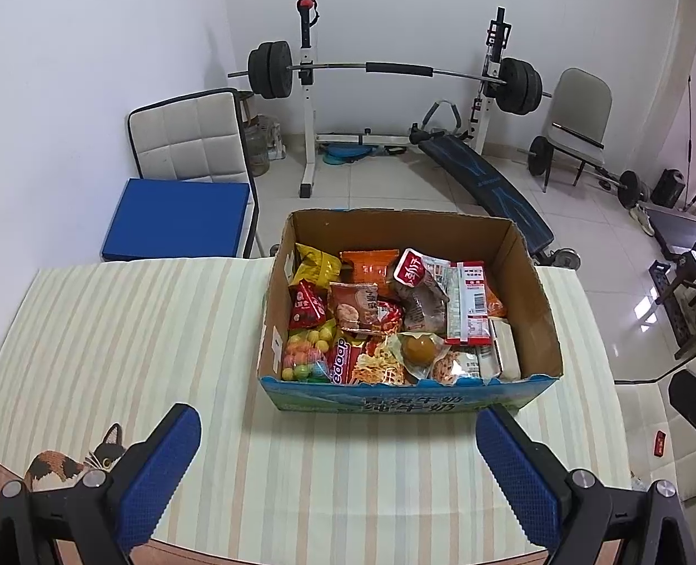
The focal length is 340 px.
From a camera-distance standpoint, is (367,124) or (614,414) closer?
(614,414)

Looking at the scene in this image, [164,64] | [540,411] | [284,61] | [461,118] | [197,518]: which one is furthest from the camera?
[461,118]

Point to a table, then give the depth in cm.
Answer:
(123, 330), 47.1 cm

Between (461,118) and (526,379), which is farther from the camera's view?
(461,118)

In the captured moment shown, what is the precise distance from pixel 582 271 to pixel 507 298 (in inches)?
56.51

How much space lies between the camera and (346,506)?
0.330 meters

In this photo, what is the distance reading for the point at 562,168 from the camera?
2.082 m

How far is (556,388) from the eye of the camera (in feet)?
1.355

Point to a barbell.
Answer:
[393,71]

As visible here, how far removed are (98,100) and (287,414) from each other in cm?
100.6

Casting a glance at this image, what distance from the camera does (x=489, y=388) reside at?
1.043 ft

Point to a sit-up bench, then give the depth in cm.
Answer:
[487, 183], 161.9 cm

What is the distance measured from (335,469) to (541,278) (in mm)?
461

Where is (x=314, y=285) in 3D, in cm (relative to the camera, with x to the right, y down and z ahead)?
(-4.5, 0.4, 46.1)

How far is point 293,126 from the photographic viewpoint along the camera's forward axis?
2.031 m

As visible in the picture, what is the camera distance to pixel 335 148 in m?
1.999

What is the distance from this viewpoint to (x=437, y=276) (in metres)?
0.453

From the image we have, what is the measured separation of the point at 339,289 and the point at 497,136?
7.073 ft

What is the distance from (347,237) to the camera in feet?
1.618

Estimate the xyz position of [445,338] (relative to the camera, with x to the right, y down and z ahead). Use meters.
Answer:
(0.126, 0.071, 0.424)
